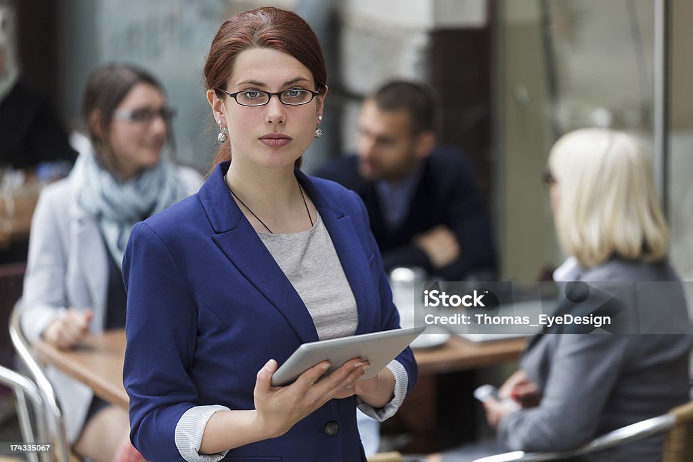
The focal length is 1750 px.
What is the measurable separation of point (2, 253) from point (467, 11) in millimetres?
3219

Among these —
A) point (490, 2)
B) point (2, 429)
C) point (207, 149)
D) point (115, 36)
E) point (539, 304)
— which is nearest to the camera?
point (539, 304)

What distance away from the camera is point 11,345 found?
704 centimetres

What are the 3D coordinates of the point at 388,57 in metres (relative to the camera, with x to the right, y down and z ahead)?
(0.24, -1.00, 10.08)

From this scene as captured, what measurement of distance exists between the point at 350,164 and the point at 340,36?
2.08 m

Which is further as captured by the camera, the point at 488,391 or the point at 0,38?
the point at 0,38

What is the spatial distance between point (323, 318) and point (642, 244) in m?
2.11

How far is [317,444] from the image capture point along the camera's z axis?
3.29 meters

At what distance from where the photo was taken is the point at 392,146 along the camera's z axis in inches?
327

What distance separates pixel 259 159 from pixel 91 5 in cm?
1336

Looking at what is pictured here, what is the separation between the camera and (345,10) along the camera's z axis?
10.3m

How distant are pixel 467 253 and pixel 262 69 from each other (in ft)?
16.4

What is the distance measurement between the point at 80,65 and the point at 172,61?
11.2 ft

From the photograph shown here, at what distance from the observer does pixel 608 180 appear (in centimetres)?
523

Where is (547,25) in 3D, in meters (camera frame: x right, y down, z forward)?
(1.06, -1.09, 9.23)

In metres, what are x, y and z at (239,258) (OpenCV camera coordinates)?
(-0.19, 0.05, 3.15)

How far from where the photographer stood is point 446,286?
17.6ft

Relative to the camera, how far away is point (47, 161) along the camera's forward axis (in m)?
10.2

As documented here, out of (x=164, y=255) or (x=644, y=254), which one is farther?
(x=644, y=254)

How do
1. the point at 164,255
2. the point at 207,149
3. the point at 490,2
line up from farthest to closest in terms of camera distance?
the point at 207,149 > the point at 490,2 > the point at 164,255

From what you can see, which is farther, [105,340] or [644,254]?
[105,340]

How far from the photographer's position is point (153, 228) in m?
3.07

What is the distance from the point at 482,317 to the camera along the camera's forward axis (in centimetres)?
588
